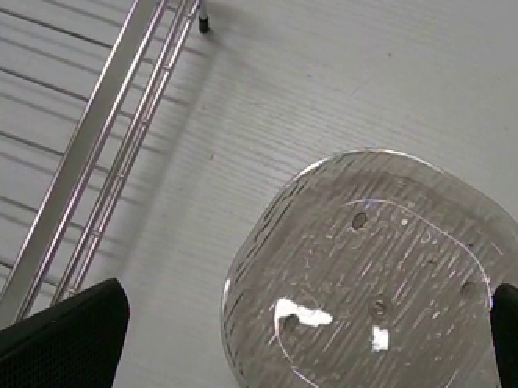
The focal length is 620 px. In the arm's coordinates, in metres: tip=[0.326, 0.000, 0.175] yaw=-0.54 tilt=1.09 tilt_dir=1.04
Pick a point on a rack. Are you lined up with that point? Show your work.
Rack: pixel (17, 2)
Spot straight below the gripper: (325, 328)
Error right in the image ~ -0.176 m
Error up in the image ~ 0.181 m
Image right, in the arm's axes = (cos(yaw), sin(yaw)) = (cos(-0.54), sin(-0.54)) = (0.858, -0.514)
Image up, in the arm's axes = (-sin(yaw), cos(yaw)) = (0.514, 0.858)
Move = error right * image right + error up * image up = -0.176 * (0.858, -0.514) + 0.181 * (0.514, 0.858) = (-0.058, 0.246) m
Goal = tip + move = (0.326, 0.000) + (-0.058, 0.246) = (0.268, 0.246) m
Length of the move = sqrt((-0.058)**2 + 0.246**2) = 0.253 m
Lined up (within 0.02 m)? 0.253 >= 0.02, so no
